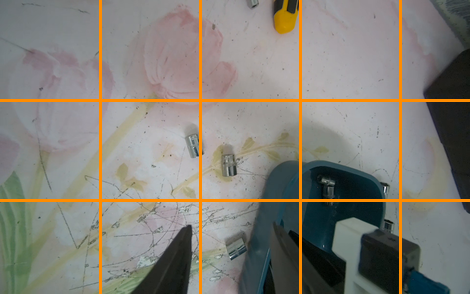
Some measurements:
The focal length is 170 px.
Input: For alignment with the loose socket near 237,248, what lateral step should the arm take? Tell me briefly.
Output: Estimate: 7 mm to the right.
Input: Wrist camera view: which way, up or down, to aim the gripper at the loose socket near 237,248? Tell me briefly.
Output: Should be down.
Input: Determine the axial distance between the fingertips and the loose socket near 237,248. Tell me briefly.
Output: The loose socket near 237,248: 80 mm.
